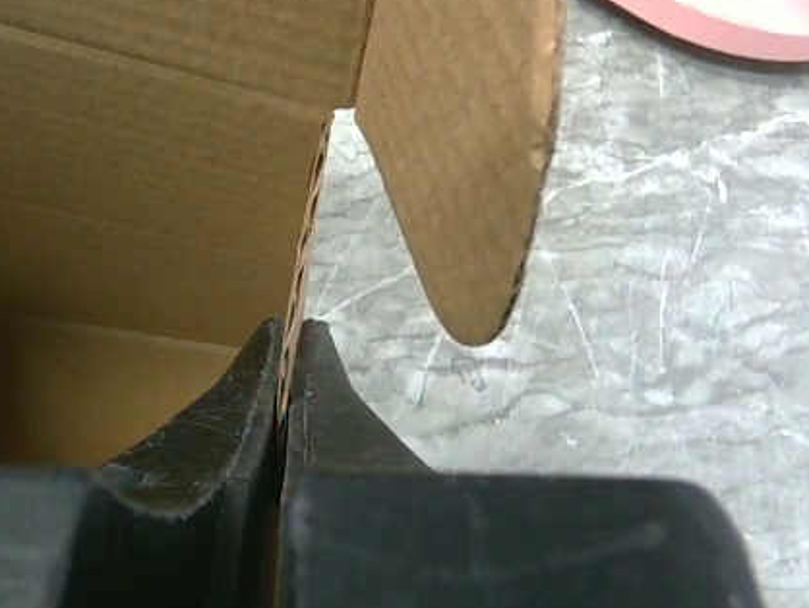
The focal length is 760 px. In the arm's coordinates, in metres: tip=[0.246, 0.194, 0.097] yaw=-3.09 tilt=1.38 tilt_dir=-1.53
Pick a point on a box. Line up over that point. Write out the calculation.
Box: pixel (26, 41)
Where the gripper would land: (283, 454)
Offset right in the image ≈ -0.039 m
Offset up in the image ≈ 0.021 m
Image right, in the arm's axes = (cos(yaw), sin(yaw)) = (cos(-3.09), sin(-3.09)) = (-0.999, -0.052)
Image up, in the arm's axes = (-sin(yaw), cos(yaw)) = (0.052, -0.999)
Move = offset right * image right + offset up * image up = -0.039 * (-0.999, -0.052) + 0.021 * (0.052, -0.999) = (0.040, -0.019) m
Target = tip + move = (0.246, 0.194) + (0.040, -0.019) = (0.286, 0.175) m
Distance to move = sqrt(0.040^2 + (-0.019)^2) = 0.044 m
Already lined up (within 0.02 m)? 0.044 >= 0.02, so no
